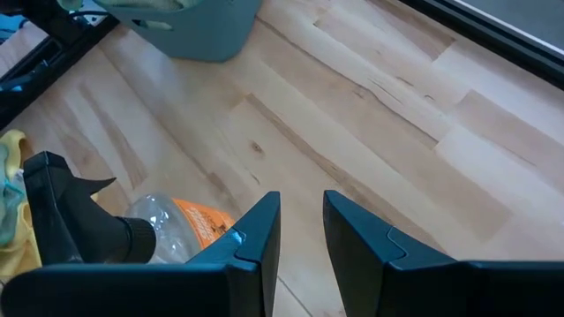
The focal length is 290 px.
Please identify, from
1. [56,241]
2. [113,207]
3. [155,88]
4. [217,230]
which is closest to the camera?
[56,241]

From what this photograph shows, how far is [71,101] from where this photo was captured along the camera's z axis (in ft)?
1.574

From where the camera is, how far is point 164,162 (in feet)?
1.307

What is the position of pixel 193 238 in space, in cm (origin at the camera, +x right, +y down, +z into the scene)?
(-6.6, 6.0, 21.4)

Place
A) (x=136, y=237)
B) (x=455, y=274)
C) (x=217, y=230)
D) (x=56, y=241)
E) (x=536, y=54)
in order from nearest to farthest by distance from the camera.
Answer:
(x=455, y=274) → (x=56, y=241) → (x=136, y=237) → (x=217, y=230) → (x=536, y=54)

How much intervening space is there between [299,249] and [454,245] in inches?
6.22

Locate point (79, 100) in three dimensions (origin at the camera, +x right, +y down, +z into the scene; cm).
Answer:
(-34.0, -9.8, 47.6)

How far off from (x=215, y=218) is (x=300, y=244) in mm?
102

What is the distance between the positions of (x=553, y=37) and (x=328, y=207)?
0.391 meters

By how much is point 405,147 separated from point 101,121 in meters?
0.448

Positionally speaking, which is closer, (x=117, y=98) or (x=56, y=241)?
(x=56, y=241)

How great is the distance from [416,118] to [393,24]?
0.139 meters

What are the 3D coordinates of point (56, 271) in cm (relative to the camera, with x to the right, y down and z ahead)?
(-2.6, 1.3, 3.3)

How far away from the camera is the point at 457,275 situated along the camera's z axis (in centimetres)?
3.9

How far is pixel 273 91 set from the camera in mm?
392

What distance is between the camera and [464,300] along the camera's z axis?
38 millimetres

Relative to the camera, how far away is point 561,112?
299 millimetres

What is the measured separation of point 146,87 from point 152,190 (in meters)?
0.170

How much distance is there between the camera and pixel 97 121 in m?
0.452

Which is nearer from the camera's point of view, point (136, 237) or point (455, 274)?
point (455, 274)

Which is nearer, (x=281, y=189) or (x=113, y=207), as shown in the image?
(x=281, y=189)

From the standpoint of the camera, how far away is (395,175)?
321 millimetres

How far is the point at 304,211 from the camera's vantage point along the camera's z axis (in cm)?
33.3
